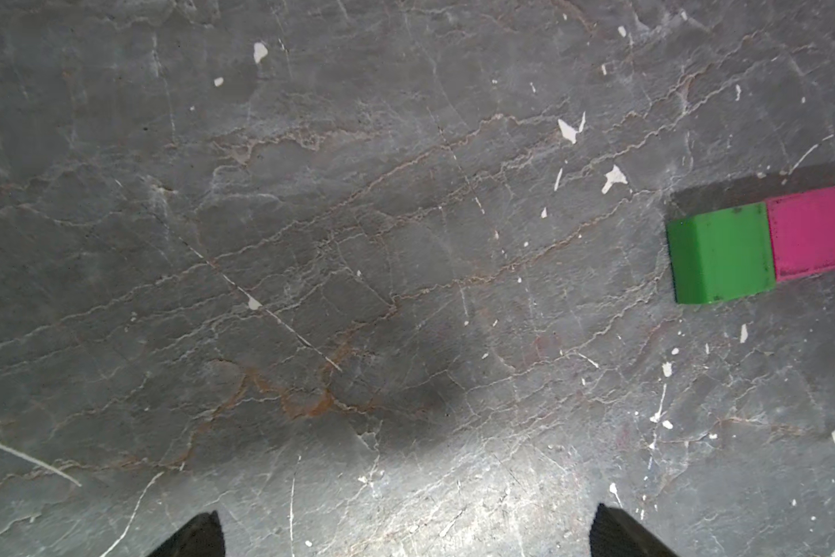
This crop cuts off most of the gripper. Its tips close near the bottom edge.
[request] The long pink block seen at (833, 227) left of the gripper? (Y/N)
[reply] N
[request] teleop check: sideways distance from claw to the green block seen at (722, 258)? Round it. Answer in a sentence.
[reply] The sideways correction needed to align the end effector with the green block seen at (722, 258) is 4 inches to the right.
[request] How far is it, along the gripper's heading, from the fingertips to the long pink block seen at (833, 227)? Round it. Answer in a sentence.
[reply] Counting only the direction the gripper points, the long pink block seen at (833, 227) is ahead of the jaw tips by 3 inches.
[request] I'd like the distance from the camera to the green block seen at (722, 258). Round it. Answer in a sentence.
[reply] The green block seen at (722, 258) appears at a camera distance of 5 inches.
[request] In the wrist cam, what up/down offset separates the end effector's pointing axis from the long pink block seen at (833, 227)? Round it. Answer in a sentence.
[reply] The gripper's vertical error to the long pink block seen at (833, 227), expressed in its own frame, is 2 inches up.
